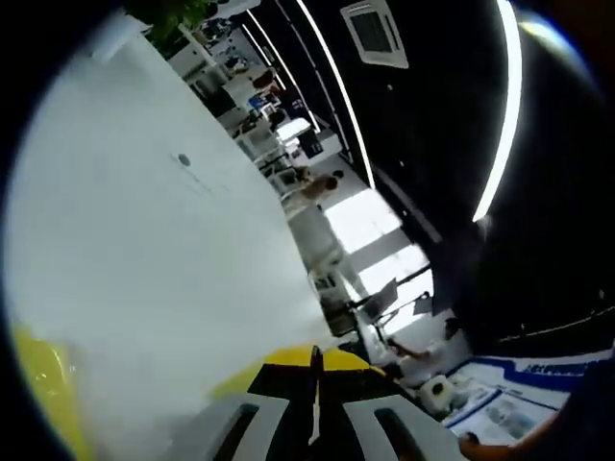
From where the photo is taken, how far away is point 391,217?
16.904 ft

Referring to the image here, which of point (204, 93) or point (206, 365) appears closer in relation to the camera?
point (206, 365)

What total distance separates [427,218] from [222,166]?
4.13 meters

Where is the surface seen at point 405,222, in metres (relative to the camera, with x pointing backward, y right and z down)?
(-4.924, 2.267, -0.752)

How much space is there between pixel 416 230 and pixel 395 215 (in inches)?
33.19

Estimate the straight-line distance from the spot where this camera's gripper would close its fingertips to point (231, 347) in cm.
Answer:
20.1

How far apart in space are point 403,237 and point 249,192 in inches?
188.90

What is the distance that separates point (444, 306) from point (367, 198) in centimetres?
494.5

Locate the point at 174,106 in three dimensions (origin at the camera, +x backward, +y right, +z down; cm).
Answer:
(-37.4, -43.0, -43.6)

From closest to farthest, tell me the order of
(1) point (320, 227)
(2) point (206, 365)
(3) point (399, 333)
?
(2) point (206, 365)
(1) point (320, 227)
(3) point (399, 333)

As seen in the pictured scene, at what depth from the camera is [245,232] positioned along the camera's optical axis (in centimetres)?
51.4

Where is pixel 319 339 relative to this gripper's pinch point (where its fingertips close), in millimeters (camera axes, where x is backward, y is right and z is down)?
(-486, 8, 232)

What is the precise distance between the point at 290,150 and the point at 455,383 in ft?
16.32

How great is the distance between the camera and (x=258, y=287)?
0.43 meters

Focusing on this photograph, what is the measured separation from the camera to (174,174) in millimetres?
306

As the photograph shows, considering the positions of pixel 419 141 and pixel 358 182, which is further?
pixel 358 182

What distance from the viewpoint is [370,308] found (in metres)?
0.94

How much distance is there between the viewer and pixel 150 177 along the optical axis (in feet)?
0.77

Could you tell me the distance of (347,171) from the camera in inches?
240.13

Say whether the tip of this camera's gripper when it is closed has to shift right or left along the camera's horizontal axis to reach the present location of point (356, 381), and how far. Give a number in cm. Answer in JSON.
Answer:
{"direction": "right", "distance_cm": 1.8}

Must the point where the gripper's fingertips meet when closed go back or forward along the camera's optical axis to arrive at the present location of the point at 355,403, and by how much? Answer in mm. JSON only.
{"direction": "back", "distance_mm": 69}

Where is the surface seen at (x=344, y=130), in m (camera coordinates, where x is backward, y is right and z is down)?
(-5.026, 0.760, -3.448)

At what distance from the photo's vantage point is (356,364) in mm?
84

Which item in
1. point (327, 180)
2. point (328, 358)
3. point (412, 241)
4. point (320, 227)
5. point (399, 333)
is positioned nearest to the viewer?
point (328, 358)

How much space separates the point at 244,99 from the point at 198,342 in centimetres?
264.3

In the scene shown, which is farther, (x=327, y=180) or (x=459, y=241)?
(x=327, y=180)

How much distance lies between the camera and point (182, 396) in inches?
5.27
